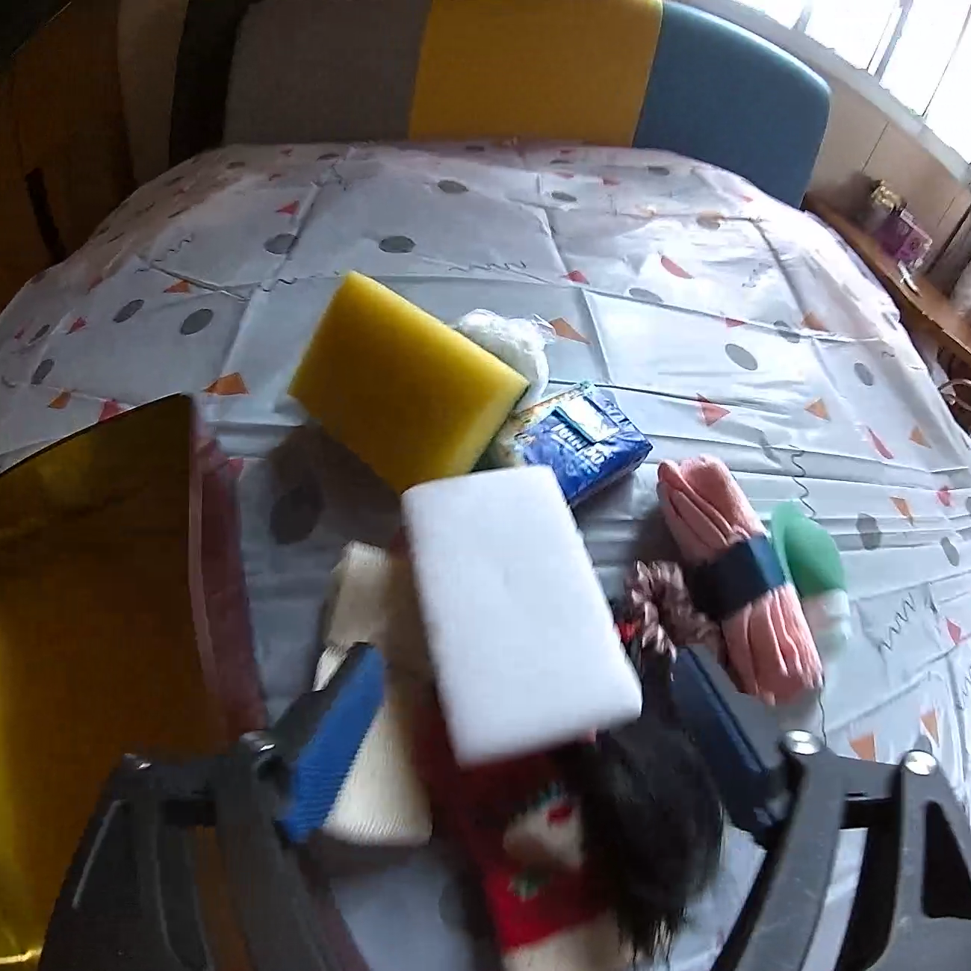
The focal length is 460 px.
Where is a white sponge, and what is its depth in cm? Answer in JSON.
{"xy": [520, 609], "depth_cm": 13.9}
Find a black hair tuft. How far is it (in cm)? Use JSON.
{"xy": [650, 830], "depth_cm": 12.2}
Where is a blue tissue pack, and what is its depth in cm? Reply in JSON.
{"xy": [587, 445], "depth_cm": 21.1}
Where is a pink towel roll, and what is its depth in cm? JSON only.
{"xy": [744, 591], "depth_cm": 18.3}
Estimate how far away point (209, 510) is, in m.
0.143
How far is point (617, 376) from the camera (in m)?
0.278
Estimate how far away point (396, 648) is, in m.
0.154
